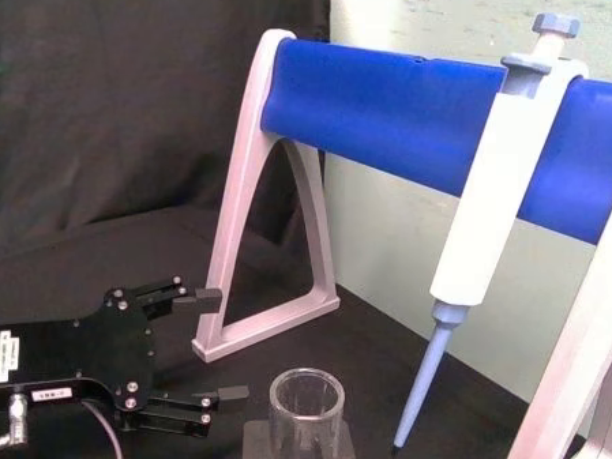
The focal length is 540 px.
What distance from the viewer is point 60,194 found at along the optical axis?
69.4 cm

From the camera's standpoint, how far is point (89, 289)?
23.24 inches

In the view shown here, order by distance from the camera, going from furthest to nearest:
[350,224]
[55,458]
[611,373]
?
1. [350,224]
2. [55,458]
3. [611,373]

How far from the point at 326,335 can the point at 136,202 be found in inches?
14.78

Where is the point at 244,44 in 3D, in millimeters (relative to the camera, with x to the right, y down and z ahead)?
(-86, -255, 752)

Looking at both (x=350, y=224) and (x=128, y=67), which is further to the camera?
(x=350, y=224)

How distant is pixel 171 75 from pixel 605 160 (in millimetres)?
579

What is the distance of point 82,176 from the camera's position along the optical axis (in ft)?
2.30

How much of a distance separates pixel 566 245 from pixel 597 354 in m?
0.53

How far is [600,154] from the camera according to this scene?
256 millimetres

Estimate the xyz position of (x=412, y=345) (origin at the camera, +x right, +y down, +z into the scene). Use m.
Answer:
(0.103, 0.114, 0.532)

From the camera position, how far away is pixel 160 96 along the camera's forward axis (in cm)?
71.4

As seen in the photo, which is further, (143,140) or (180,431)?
(143,140)

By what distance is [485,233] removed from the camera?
0.27 metres

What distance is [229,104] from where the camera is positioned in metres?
0.78

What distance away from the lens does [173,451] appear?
38.4 cm

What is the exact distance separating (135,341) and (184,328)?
0.21 metres
